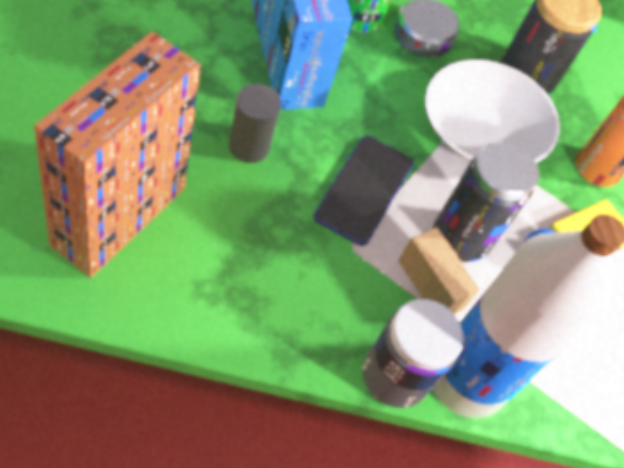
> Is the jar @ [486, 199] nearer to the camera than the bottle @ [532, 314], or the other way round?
the bottle
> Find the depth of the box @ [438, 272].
941mm
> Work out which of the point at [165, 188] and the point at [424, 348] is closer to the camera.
the point at [424, 348]
